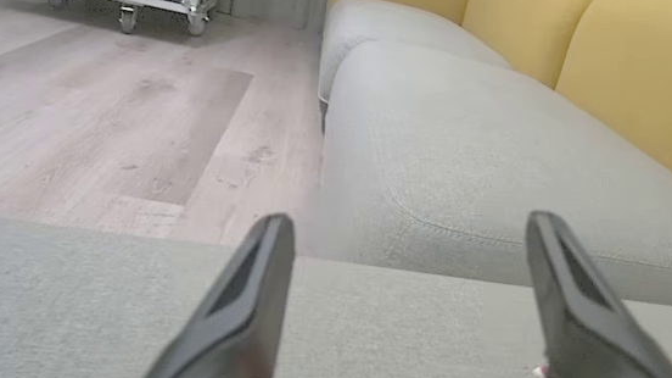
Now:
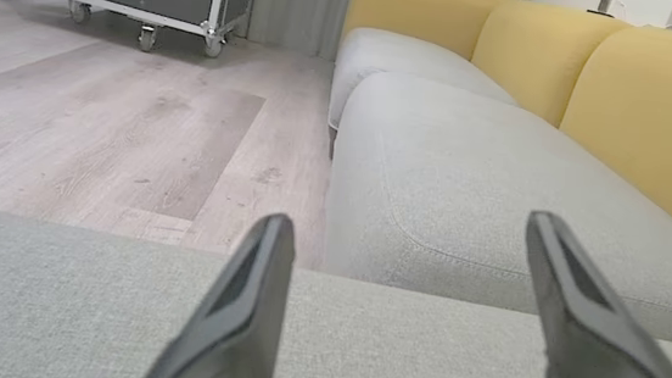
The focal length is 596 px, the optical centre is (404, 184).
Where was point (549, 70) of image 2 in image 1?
[542, 30]
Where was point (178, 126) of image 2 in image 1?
[164, 108]
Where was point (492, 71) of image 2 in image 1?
[483, 34]
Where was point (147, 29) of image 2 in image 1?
[127, 10]
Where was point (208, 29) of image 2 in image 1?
[190, 7]
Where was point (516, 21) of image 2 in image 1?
out of view
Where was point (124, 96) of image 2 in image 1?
[107, 81]
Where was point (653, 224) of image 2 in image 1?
[658, 184]
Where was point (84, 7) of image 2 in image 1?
out of view
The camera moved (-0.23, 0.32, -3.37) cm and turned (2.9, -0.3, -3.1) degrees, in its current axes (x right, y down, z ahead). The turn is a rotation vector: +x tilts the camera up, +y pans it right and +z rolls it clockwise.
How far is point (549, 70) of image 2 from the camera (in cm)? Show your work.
Match in image 1: (542, 30)
Lens distortion: small
With the camera's turn undone = (542, 30) rotated by (-2.9, 0.3, 3.1) degrees = (551, 69)
Disparity in x = 551 - 549 = 2 px, too small to triangulate
Depth: about 184.6 cm
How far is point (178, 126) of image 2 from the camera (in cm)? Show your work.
Match in image 1: (164, 108)
Lens distortion: small
With the camera's turn undone = (164, 108) rotated by (-2.9, 0.3, 3.1) degrees = (173, 126)
Disparity in x = 173 - 178 = -5 px, too small to triangulate
Depth: about 176.2 cm
